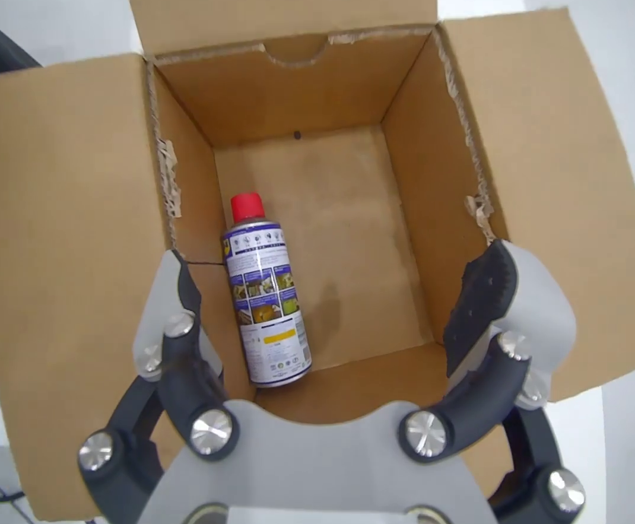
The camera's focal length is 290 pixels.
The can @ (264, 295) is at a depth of 27.9 cm.
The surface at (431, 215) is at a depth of 29.1 cm.
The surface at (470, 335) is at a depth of 8.3 cm.
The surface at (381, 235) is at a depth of 35.2 cm.
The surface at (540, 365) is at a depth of 7.2 cm.
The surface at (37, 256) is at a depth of 17.5 cm.
